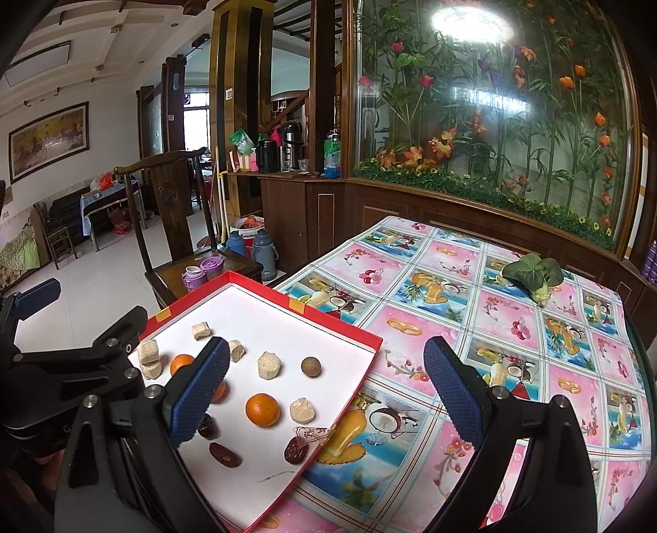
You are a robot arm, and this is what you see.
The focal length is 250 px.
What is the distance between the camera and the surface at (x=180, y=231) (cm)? It's about 102.3cm away.
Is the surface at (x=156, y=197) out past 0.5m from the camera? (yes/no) yes
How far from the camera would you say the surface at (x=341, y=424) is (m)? I'd estimate 0.219m.
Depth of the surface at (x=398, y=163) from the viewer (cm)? 132.8cm.
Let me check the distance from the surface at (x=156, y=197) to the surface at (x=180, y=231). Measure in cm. They're about 20.3cm apart.
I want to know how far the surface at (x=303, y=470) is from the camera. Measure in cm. Roughly 15.8cm.
